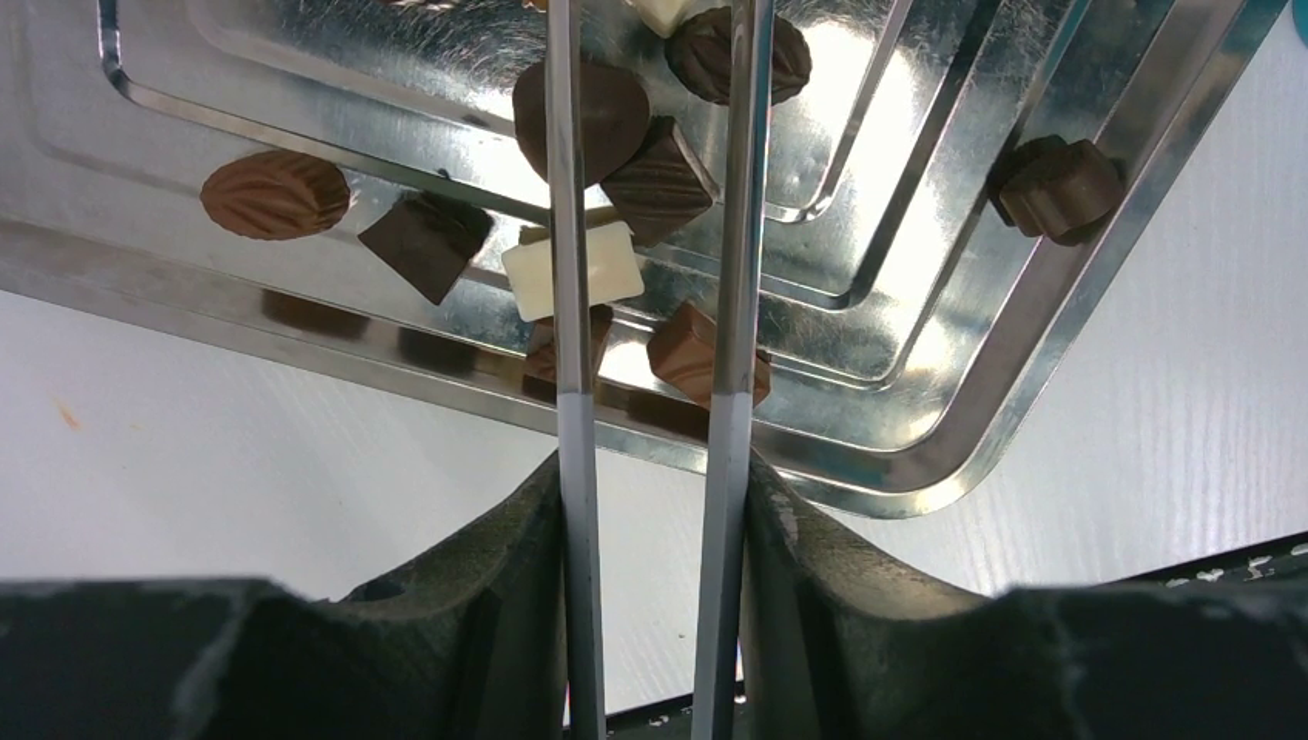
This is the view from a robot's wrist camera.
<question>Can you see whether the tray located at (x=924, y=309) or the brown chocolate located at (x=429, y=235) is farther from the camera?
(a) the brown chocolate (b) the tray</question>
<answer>(b) the tray</answer>
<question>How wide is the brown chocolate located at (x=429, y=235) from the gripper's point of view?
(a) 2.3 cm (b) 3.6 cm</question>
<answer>(a) 2.3 cm</answer>
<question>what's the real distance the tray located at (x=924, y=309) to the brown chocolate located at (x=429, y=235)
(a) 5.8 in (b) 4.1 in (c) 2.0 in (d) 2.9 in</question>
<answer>(a) 5.8 in</answer>
